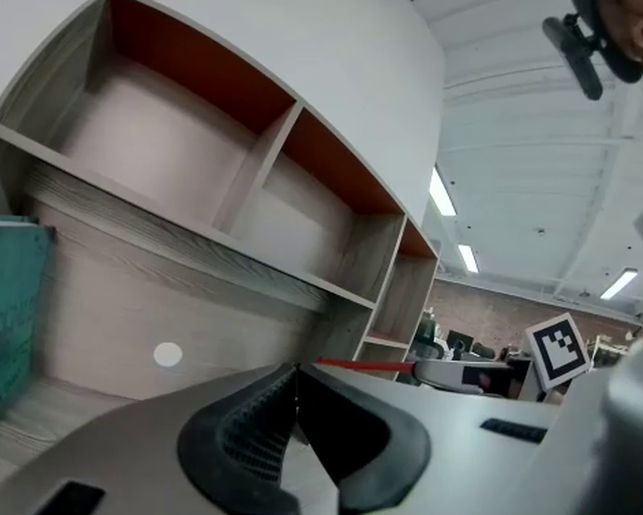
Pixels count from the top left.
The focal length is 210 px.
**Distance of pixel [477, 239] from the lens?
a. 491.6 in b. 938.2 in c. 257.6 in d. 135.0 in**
d.

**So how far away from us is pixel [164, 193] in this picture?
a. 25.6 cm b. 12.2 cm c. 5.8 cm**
a.

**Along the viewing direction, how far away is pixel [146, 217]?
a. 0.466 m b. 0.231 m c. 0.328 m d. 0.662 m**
b.

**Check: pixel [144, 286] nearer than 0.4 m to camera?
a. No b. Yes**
b.

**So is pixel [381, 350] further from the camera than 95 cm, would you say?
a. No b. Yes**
a.

